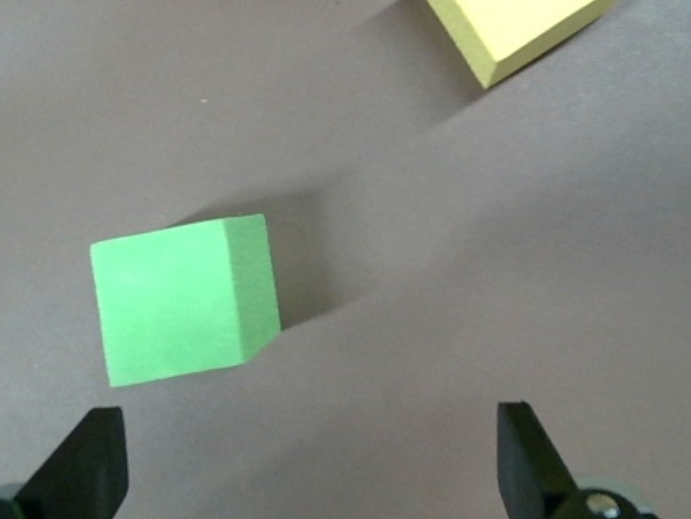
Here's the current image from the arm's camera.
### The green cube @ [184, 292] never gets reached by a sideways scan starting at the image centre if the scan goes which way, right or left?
right

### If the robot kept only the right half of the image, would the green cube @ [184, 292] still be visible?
no

